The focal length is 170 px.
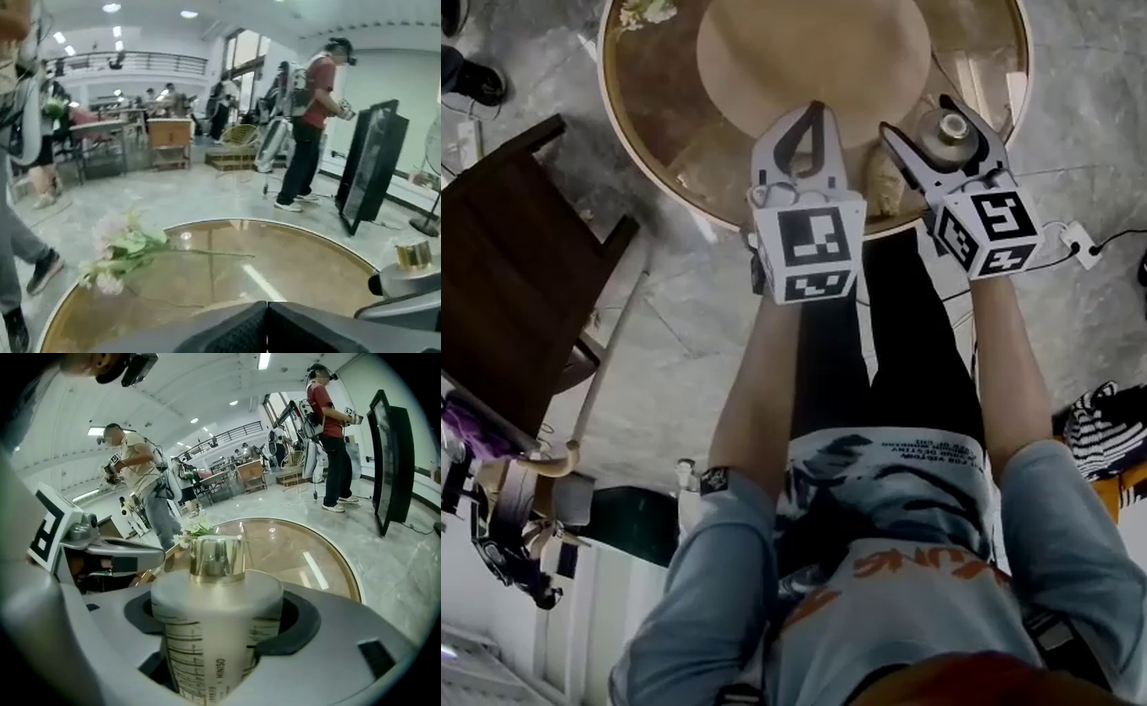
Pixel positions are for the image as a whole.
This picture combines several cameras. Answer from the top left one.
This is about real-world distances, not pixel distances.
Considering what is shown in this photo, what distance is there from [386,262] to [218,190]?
1678 mm

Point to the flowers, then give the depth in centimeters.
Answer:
(123, 251), 24.7 centimeters

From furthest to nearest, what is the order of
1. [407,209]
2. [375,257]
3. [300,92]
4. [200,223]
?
[407,209], [300,92], [375,257], [200,223]

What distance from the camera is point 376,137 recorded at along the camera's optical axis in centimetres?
93.5

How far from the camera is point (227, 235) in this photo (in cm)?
38.8

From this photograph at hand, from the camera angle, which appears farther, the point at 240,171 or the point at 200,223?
the point at 240,171

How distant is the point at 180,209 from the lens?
4.884 ft

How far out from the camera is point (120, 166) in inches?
104.44

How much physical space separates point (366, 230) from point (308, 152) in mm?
861

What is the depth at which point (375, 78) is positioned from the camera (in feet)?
7.112

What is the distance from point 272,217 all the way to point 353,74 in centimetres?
326.7

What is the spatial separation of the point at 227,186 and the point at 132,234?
179.0cm

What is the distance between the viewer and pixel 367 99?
2.339 m

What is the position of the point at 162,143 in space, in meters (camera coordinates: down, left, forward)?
(-0.486, 0.826, 2.552)

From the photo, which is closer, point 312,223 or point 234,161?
point 312,223

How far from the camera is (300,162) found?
133.9cm

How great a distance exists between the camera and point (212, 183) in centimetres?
213.2

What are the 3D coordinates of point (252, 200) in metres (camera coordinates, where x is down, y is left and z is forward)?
(0.233, -0.304, 1.646)
